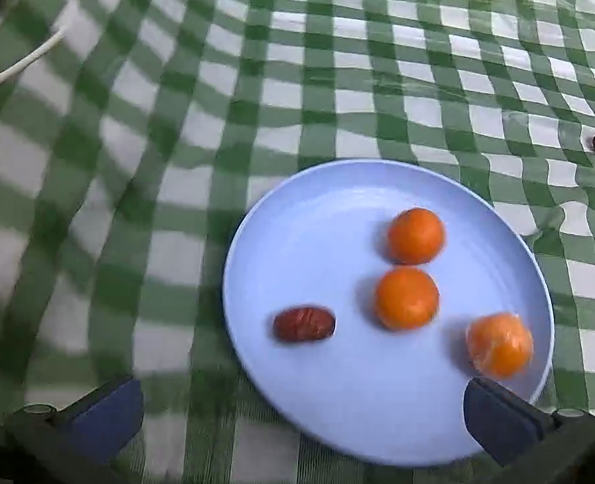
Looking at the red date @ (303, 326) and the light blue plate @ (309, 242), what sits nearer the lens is the red date.
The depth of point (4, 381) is 167 mm.
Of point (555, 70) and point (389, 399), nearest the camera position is point (389, 399).
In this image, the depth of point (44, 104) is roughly 233 mm.
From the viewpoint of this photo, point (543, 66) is 475 mm away.
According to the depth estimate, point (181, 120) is 341 mm from the camera.
